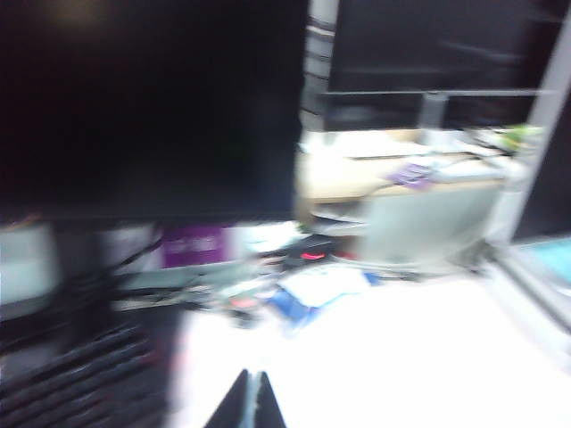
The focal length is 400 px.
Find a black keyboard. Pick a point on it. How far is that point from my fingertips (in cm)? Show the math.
Where the fingertips would meet: at (253, 377), depth ≈ 9.5 cm
Black keyboard: at (94, 385), depth ≈ 48.3 cm
Forward = object depth - fingertip depth = 48.3 - 9.5 = 38.8 cm
Right of the fingertips ≈ -22.7 cm
Down from the fingertips ≈ 16.5 cm
Total distance = √(forward² + right² + down²) = √(38.8² + (-22.7)² + 16.5²) = 47.9 cm
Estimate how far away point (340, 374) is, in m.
0.57
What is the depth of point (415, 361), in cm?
59.4
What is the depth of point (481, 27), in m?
0.74
